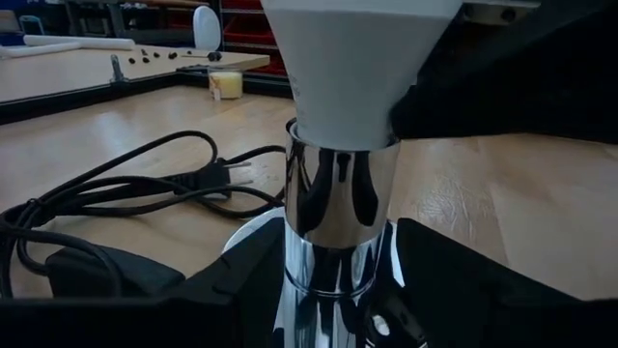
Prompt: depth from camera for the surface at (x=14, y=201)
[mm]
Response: Roughly 208 millimetres.

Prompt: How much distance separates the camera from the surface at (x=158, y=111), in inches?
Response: Roughly 15.7 inches.

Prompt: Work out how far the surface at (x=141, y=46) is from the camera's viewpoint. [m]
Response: Roughly 1.018 metres.

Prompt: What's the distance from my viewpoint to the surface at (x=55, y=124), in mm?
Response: Roughly 340 millimetres.

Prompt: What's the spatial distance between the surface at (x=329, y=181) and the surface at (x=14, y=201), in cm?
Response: Roughly 23.4 centimetres.

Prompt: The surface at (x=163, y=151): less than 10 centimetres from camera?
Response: Nope.

